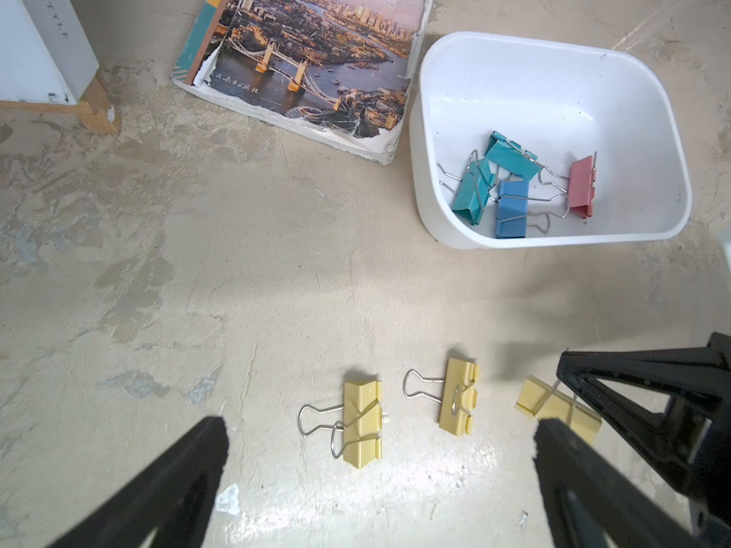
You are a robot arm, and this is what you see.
1. What's the horizontal offset of the book at pixel (304, 44) from the tool tip in this view (meters)? Count left as positive.
0.065
2. To get the tool pointing straight at the blue clip at pixel (506, 153), which way do I go and by how much (meters)? Positive means left and down.
(-0.114, -0.029)
3. How far forward until the jaws are level with the book at pixel (304, 44) (meters)?
0.251
